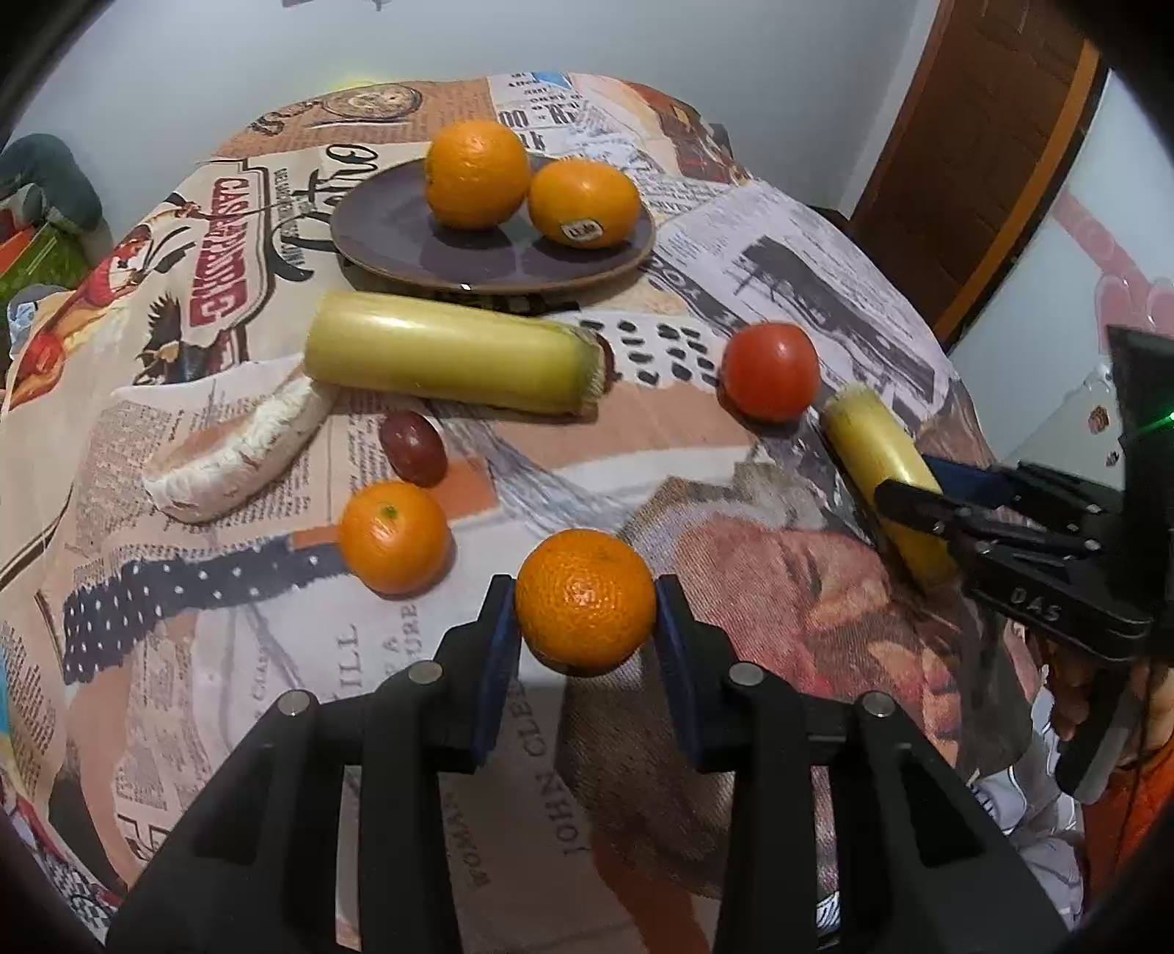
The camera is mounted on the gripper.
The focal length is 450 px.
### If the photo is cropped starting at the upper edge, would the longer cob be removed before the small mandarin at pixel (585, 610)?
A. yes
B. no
A

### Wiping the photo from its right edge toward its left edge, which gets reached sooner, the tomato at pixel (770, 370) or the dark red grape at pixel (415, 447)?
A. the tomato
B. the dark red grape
A

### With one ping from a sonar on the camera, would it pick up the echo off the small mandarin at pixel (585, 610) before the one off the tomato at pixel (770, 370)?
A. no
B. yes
B

